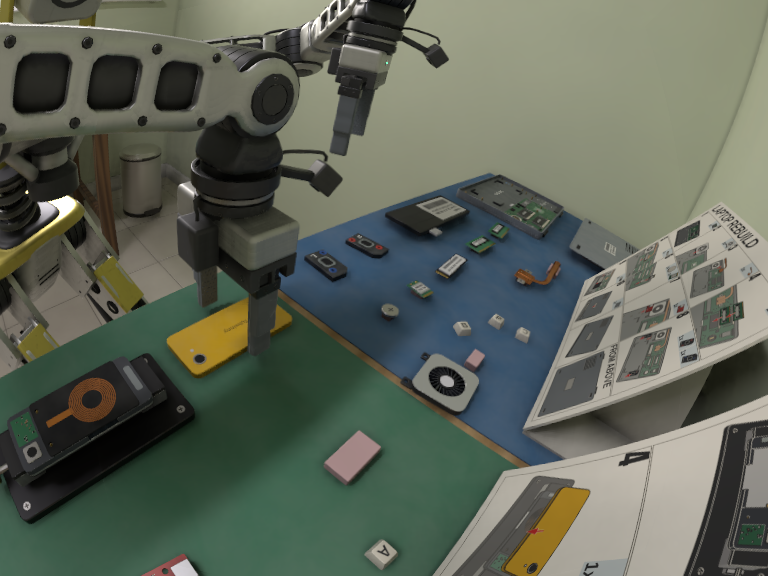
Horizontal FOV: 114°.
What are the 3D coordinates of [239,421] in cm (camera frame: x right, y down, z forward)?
(-11.9, 11.0, 29.0)

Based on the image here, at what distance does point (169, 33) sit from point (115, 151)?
80.7 cm

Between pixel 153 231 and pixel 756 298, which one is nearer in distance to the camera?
pixel 756 298

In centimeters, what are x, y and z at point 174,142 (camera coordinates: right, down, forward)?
(-136.3, -94.7, 213.9)

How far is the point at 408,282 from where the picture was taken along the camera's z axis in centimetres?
51.5

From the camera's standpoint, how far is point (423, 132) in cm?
119.9

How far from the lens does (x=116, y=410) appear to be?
0.225 meters

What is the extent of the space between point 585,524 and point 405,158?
1243 millimetres

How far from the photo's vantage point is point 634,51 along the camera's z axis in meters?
0.734

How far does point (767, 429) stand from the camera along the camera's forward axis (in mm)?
129

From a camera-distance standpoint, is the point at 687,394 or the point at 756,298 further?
the point at 687,394

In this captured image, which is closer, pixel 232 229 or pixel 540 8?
pixel 232 229

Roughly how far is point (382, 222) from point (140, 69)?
1.674ft

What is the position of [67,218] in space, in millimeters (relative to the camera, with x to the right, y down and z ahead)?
(-600, -132, 553)

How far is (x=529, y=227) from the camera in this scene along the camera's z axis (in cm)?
76.3

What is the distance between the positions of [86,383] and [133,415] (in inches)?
1.91

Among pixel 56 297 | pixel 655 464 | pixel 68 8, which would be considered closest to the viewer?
pixel 655 464

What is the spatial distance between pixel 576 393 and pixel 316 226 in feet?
4.736

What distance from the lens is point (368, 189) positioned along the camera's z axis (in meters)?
1.415

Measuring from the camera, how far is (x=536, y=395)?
1.303ft

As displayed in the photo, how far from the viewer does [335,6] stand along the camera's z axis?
451 millimetres

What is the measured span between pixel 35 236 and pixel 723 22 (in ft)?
5.255

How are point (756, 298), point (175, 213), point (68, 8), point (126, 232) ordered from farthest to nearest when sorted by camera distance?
point (175, 213) → point (126, 232) → point (68, 8) → point (756, 298)
